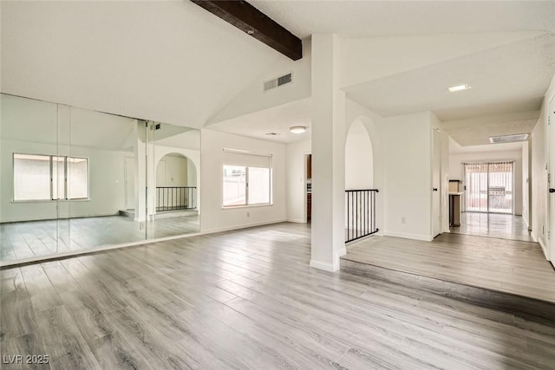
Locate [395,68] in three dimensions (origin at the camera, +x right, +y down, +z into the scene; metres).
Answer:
(1.40, -1.38, 2.96)

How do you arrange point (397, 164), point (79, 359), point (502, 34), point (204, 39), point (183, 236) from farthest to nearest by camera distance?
point (183, 236) → point (397, 164) → point (204, 39) → point (502, 34) → point (79, 359)

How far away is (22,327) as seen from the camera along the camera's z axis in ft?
6.73

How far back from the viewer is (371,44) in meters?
3.16

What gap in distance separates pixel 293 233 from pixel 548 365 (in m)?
4.59

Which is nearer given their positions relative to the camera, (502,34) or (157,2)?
(502,34)

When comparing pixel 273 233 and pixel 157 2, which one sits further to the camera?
pixel 273 233

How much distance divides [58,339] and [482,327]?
3360mm

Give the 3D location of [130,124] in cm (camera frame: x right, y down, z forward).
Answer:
(-293, -121, 496)

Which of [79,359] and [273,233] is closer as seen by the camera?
[79,359]

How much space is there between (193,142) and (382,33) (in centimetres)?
441

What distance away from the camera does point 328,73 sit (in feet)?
11.0

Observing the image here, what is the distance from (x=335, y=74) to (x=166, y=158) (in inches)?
156

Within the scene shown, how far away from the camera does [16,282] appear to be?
300 centimetres

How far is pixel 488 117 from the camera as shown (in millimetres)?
4555

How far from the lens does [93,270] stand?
346 centimetres

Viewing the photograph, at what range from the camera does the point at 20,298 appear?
258 centimetres

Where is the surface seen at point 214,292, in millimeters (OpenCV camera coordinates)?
(-694, 1186, 2740)

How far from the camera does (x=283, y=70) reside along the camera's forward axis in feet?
13.9

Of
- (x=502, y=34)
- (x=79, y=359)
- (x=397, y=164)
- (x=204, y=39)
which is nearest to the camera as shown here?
(x=79, y=359)

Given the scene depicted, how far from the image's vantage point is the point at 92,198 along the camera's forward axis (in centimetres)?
449

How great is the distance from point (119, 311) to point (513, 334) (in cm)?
336

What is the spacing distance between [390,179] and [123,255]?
5057mm
